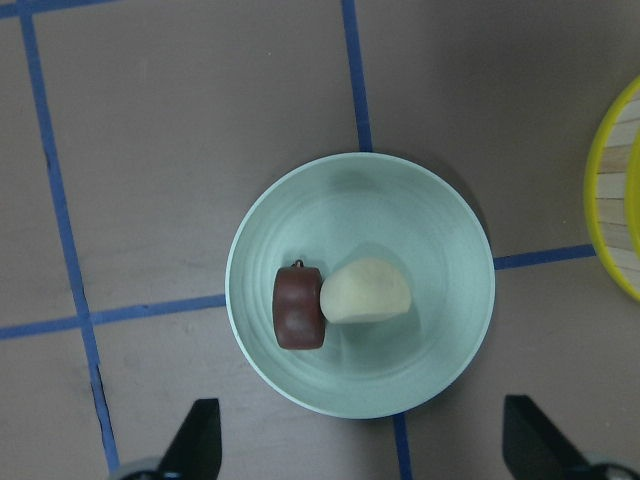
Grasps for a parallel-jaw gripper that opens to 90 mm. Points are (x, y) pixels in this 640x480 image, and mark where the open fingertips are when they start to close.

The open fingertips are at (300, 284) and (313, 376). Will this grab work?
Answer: No

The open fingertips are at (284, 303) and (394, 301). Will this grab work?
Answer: No

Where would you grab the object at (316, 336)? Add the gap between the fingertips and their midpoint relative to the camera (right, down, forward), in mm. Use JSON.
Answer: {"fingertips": [[336, 246], [343, 330]], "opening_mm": 63, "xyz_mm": [11, 37, 339]}

